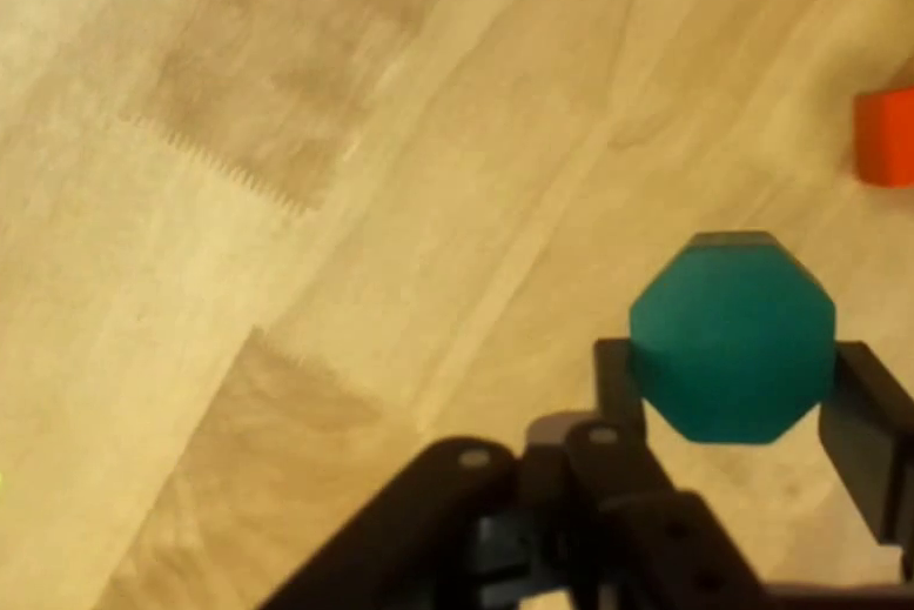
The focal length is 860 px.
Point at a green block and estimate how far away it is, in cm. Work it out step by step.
Location: (734, 312)
Endpoints: (662, 414), (806, 270)
Size in the image = sqrt((806 - 662)^2 + (414 - 270)^2) = 204 px
Real size ≈ 3.7 cm
Distance from the camera = focal length * real size / size in the image = 860 * 3.7 / 204 = 15.6 cm
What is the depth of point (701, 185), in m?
0.32
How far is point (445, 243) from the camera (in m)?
0.32
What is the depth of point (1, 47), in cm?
30.0
